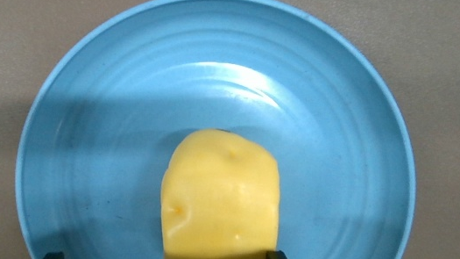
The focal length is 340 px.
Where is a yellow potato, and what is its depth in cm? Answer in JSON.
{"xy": [219, 191], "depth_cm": 14.3}
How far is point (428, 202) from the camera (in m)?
0.184
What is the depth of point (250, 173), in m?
0.148
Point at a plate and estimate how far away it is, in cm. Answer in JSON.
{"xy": [244, 64], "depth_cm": 17.1}
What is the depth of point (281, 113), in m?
0.175
